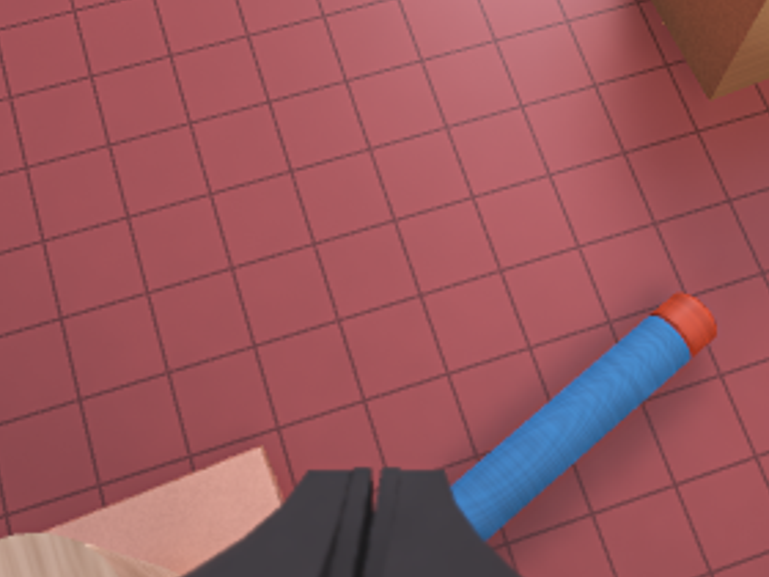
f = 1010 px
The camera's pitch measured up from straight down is 19 deg.
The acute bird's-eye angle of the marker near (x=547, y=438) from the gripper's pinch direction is 41 deg.
